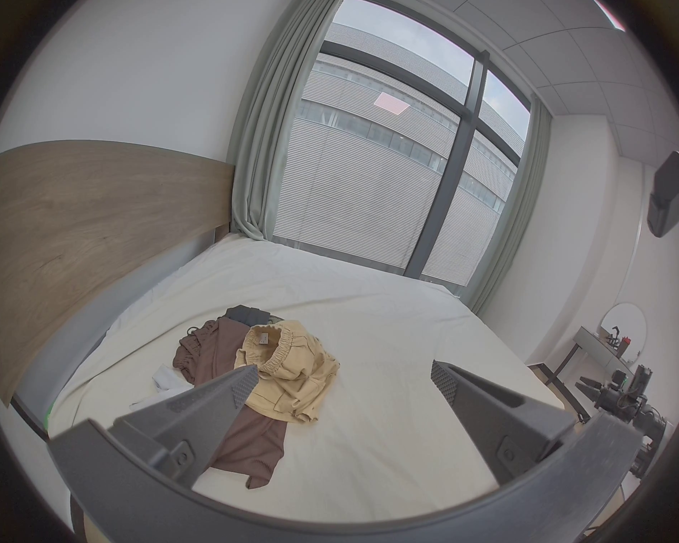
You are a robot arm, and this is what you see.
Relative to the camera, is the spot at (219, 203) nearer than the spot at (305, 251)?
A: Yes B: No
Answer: A: Yes
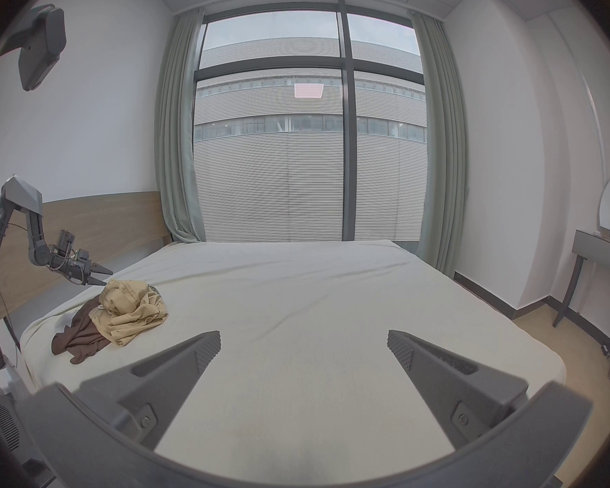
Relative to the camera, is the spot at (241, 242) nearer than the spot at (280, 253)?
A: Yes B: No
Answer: B: No
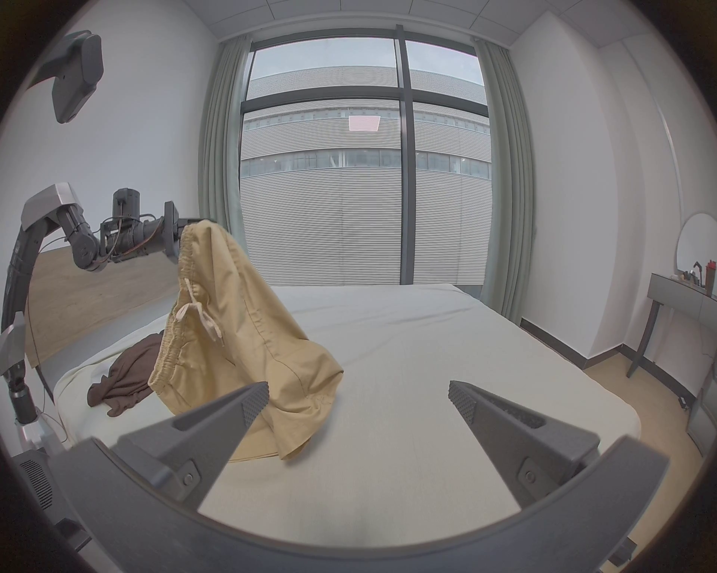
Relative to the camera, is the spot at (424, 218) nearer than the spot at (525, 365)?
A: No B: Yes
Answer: A: No
